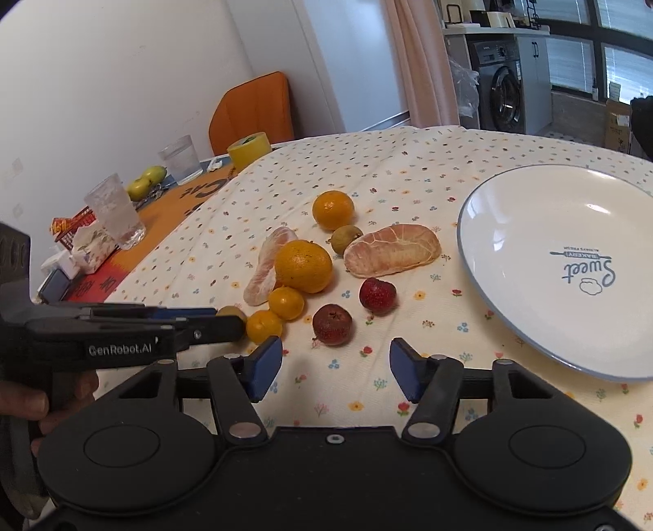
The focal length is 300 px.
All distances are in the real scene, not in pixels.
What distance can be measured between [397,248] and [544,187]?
142 mm

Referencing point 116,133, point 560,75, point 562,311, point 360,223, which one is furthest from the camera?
point 560,75

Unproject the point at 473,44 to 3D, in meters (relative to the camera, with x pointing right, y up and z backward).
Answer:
(0.674, 1.100, -1.068)

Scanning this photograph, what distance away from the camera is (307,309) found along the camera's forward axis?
0.222 m

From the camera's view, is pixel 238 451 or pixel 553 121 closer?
pixel 238 451

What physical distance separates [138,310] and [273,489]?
0.202 meters

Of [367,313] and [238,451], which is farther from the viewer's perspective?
[367,313]

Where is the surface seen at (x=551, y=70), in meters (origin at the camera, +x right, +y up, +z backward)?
(1.764, 1.625, -1.598)

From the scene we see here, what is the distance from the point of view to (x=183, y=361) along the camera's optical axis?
21.5cm

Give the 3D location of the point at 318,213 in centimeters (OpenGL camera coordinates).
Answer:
(-1.5, 5.3, -27.8)

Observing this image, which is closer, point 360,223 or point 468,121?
point 360,223

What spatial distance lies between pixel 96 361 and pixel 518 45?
2.220 meters

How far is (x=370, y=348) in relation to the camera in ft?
0.601

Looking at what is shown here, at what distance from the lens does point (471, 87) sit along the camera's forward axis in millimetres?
1123

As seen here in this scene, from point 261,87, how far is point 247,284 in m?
1.054

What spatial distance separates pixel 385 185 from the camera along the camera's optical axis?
32.8 cm

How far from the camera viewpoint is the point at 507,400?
2.45 inches

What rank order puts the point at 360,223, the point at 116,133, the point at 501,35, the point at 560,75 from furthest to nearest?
the point at 560,75, the point at 501,35, the point at 116,133, the point at 360,223

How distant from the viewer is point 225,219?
0.366 metres

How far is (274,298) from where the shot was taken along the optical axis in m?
0.215

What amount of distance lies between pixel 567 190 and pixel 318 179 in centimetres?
29.6

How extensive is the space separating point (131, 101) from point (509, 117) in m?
1.962

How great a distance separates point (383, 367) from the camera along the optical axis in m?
0.171
